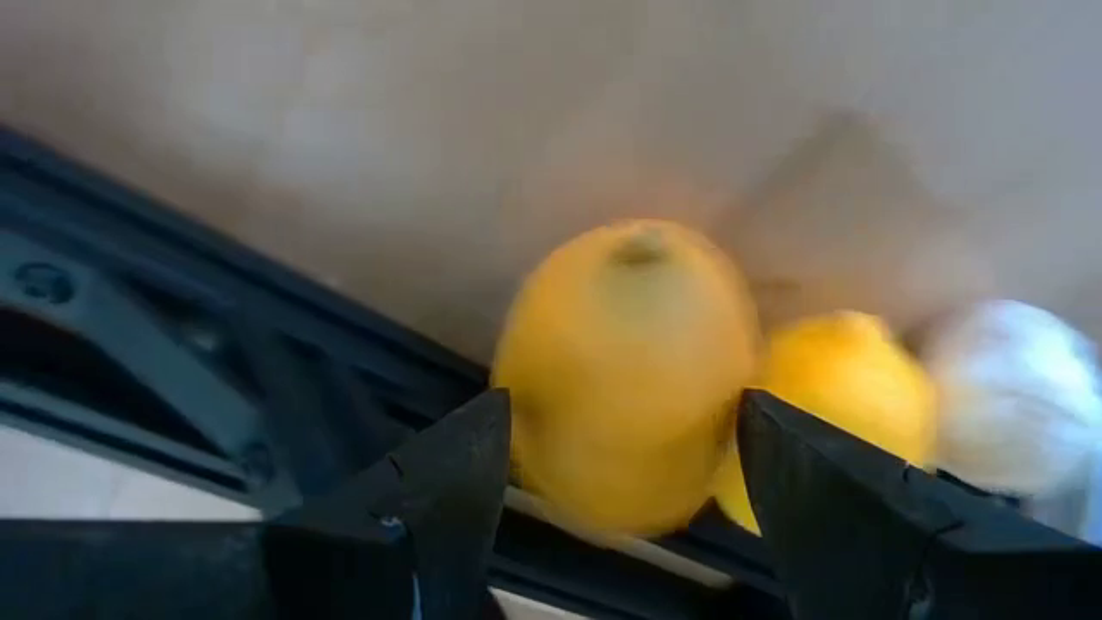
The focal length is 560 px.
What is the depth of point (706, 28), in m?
0.115
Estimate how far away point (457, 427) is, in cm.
8.4
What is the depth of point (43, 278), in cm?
12.5
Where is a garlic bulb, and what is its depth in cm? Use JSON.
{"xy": [1008, 359], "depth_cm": 13.8}
